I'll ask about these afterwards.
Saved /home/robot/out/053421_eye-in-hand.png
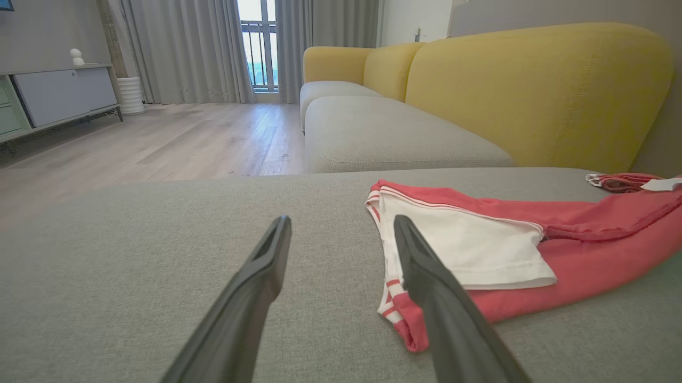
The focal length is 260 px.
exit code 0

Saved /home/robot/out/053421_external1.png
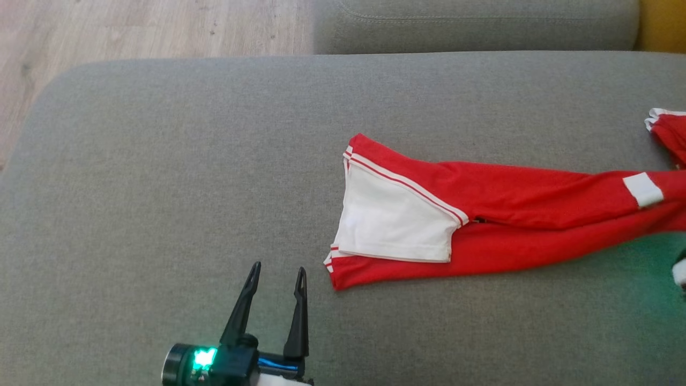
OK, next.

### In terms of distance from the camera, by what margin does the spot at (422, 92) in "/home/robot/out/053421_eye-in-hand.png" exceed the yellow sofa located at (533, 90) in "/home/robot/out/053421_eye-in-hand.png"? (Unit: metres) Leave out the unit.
0.66

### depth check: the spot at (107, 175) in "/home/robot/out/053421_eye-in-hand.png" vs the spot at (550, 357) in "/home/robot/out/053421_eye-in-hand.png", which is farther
spot at (107, 175) in "/home/robot/out/053421_eye-in-hand.png"

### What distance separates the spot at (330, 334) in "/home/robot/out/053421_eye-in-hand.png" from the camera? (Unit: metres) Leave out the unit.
0.18

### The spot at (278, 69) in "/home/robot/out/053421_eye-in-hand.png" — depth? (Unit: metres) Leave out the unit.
3.28

